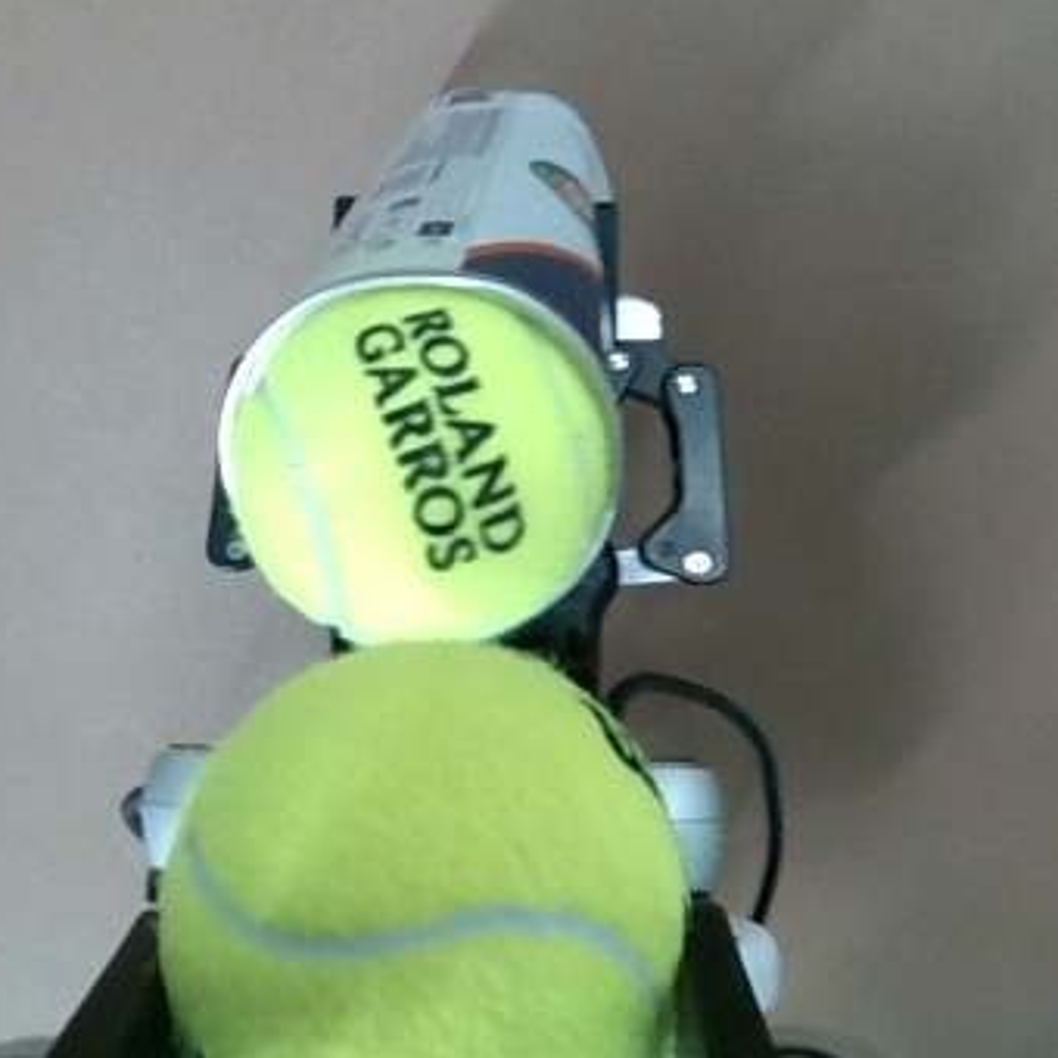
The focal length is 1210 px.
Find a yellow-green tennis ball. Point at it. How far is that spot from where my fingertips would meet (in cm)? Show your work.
Where the fingertips would meet: pixel (432, 957), depth ≈ 16.4 cm
Yellow-green tennis ball: pixel (424, 885), depth ≈ 12.0 cm
Forward = object depth - fingertip depth = 12.0 - 16.4 = -4.4 cm
Right of the fingertips ≈ 0.2 cm
Down from the fingertips ≈ -2.3 cm
Distance = √(forward² + right² + down²) = √((-4.4)² + 0.2² + (-2.3)²) = 5.0 cm
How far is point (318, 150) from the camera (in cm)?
39.7
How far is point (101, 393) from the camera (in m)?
0.45
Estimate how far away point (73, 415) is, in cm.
45.6
